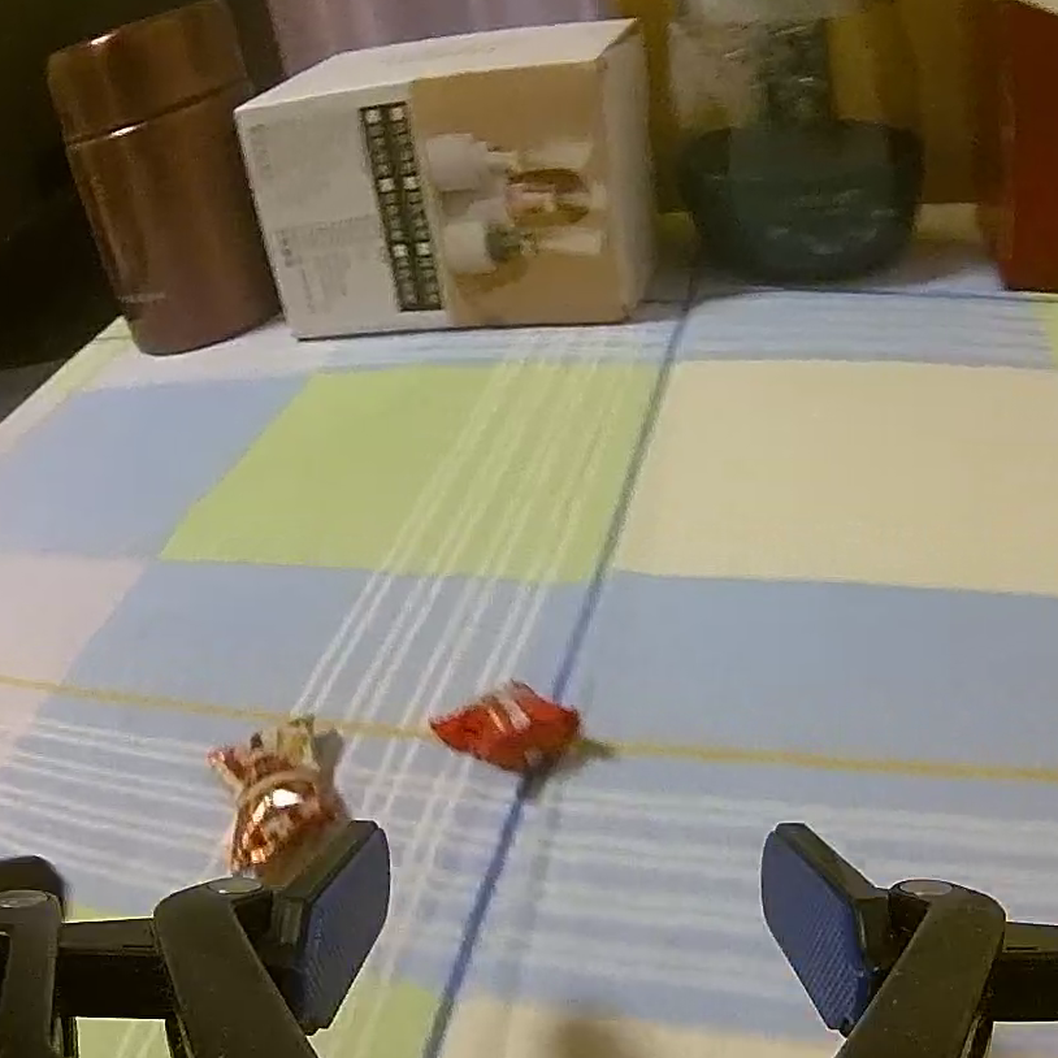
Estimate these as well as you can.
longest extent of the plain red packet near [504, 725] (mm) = 33
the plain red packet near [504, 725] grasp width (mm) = 23
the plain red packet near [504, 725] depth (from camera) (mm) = 243
